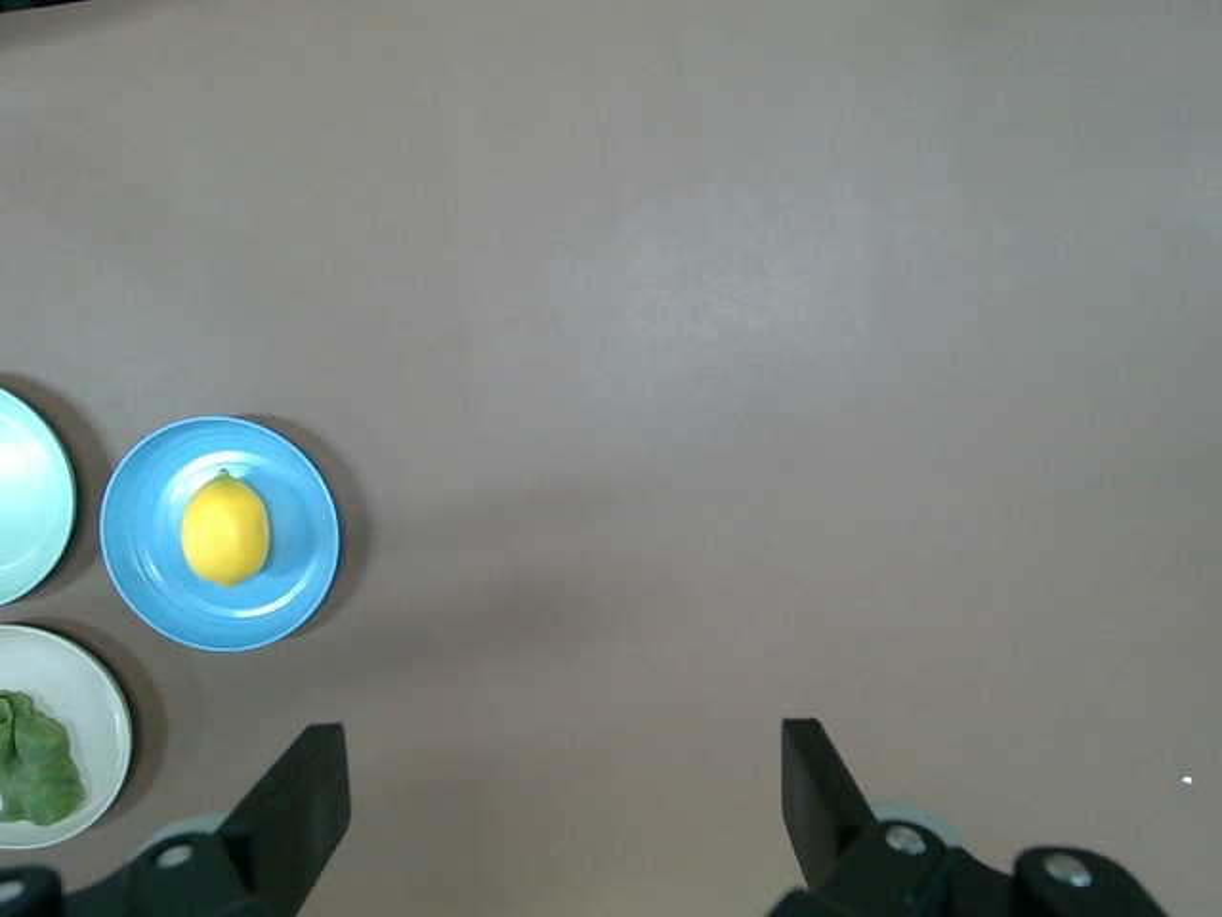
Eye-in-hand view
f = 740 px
> Held up at the same distance, which would hide a smaller area of the wall behind it, the blue plate at (155,482) or the lemon?
the lemon
> Should the operator aim the camera further left or right to frame the lemon in the middle?
left
> If the lemon and the blue plate at (155,482) were each packed in a box cut exactly to size, which box would the lemon go into, the smaller box or the bigger box?
the smaller box
> Someone facing the camera is told to glance toward the blue plate at (155,482). With 12 o'clock straight ahead, should they glance nearer 3 o'clock or 9 o'clock?
3 o'clock
